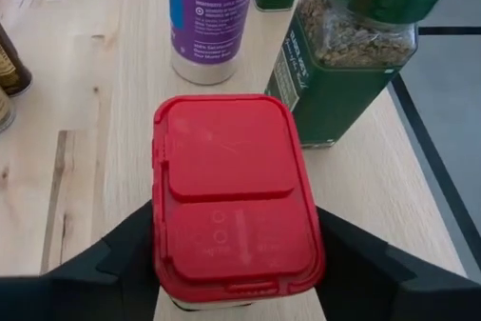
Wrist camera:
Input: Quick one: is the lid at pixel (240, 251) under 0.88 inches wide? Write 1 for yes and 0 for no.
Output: 0
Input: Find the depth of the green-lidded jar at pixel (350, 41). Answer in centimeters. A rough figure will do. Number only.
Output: 12
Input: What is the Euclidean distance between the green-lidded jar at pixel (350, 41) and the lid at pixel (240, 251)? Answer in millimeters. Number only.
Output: 93
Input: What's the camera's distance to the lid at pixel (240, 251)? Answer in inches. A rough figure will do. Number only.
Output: 3
